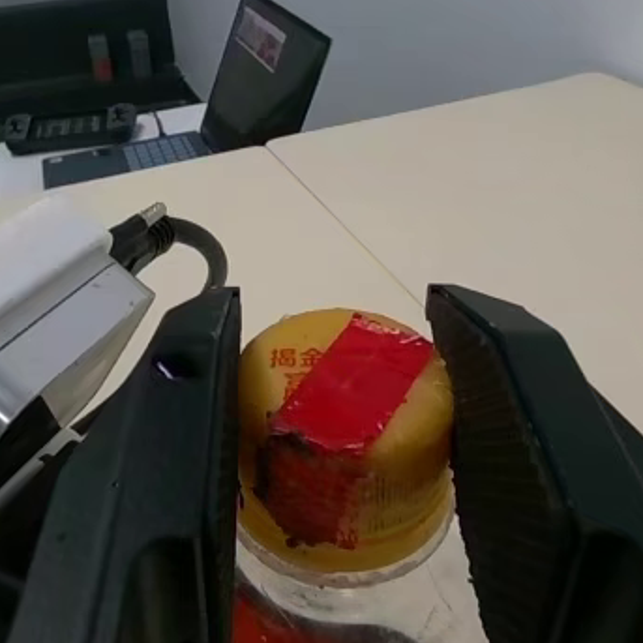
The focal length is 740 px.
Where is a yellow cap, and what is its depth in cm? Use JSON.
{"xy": [353, 505], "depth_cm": 8.2}
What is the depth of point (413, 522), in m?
0.085
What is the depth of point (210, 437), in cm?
6.6
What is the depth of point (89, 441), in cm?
6.7
